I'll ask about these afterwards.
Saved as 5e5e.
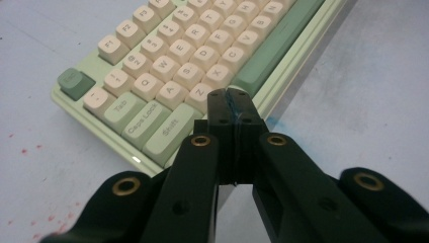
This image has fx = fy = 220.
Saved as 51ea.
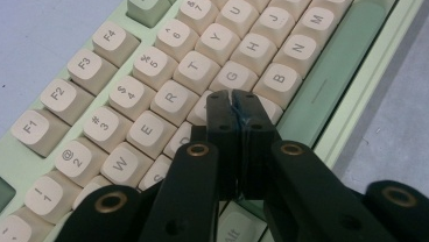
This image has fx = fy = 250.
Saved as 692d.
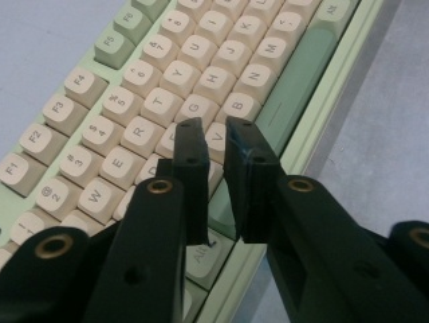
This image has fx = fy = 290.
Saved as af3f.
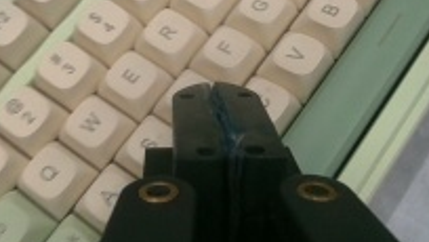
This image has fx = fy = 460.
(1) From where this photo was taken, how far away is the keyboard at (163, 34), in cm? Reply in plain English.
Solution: The z-distance from the camera to the keyboard at (163, 34) is 14.5 cm.
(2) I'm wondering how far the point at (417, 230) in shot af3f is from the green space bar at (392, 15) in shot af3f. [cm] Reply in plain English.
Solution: distance from the green space bar at (392, 15) in shot af3f to the point at (417, 230) in shot af3f is roughly 6.6 cm
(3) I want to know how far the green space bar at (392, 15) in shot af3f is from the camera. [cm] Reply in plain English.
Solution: Measured from the camera, the green space bar at (392, 15) in shot af3f is 14.3 cm away.
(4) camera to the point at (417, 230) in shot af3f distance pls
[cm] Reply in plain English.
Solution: The camera is separated from the point at (417, 230) in shot af3f by 14.3 cm.
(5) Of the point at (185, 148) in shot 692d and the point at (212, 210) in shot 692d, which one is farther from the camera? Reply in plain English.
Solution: Between the point at (212, 210) in shot 692d and the point at (185, 148) in shot 692d, the one lying at greater depth is the point at (212, 210) in shot 692d.
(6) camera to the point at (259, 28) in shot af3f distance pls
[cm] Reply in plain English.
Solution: The camera depth at the point at (259, 28) in shot af3f is 14.4 cm.
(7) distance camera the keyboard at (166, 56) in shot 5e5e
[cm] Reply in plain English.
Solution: Along the camera's viewing axis, the keyboard at (166, 56) in shot 5e5e is 16.5 cm out.
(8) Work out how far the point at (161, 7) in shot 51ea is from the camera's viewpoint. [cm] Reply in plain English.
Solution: Measured from the camera, the point at (161, 7) in shot 51ea is 13.8 cm away.
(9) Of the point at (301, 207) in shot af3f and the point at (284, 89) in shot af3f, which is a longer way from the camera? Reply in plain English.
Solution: Measured from the camera, the farther of the point at (301, 207) in shot af3f and the point at (284, 89) in shot af3f is the point at (284, 89) in shot af3f.
